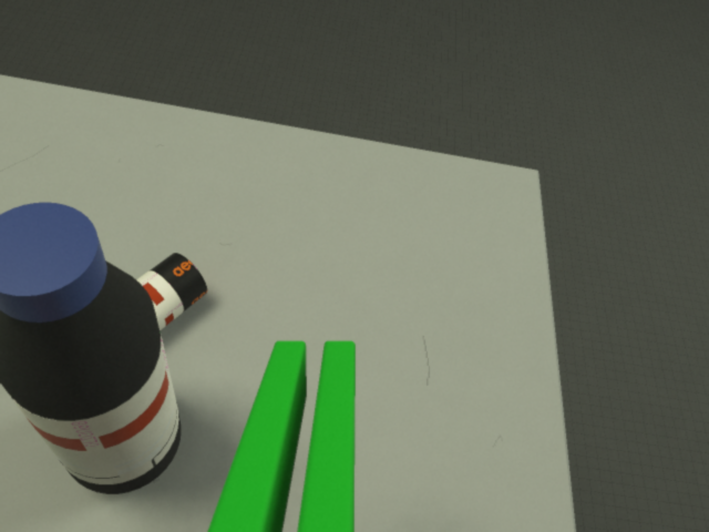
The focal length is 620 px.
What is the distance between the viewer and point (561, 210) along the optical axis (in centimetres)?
151.5

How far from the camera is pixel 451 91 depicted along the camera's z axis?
1.715 meters

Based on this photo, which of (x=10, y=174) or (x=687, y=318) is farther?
(x=687, y=318)

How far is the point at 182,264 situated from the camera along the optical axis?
299 millimetres

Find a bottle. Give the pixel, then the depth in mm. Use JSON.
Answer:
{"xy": [83, 351], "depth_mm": 175}

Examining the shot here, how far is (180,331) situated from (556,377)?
0.194m

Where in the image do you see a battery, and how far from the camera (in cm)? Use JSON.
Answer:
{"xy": [173, 287], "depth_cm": 29.4}

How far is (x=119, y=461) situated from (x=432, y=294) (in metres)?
0.181

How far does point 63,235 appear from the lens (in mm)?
164

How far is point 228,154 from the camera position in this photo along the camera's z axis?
38.0 cm

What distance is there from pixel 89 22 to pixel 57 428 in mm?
1733

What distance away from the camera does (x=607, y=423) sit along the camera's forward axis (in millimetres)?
1204

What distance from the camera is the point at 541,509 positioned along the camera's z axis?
0.283 metres

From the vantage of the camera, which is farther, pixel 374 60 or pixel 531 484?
pixel 374 60

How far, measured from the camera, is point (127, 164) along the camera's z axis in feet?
1.193

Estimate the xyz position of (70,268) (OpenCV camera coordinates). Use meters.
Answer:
(-0.072, 0.001, 0.158)

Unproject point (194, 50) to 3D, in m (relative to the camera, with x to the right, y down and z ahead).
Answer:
(-0.426, -0.574, 1.657)

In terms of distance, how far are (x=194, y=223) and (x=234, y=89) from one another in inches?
52.62

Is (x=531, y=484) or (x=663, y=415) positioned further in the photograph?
(x=663, y=415)
